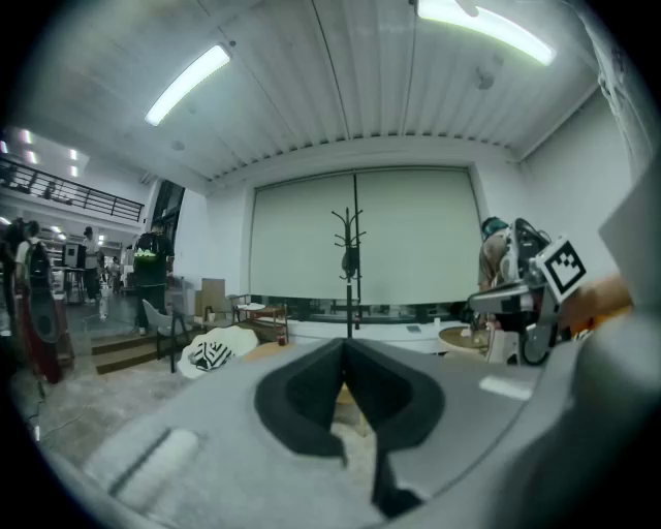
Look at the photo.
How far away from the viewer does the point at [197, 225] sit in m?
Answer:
2.45
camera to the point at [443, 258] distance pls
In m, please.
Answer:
1.75
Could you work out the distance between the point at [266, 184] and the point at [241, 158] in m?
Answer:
0.60
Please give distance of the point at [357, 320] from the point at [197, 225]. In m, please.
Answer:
3.40
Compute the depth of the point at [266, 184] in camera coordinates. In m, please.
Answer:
2.38
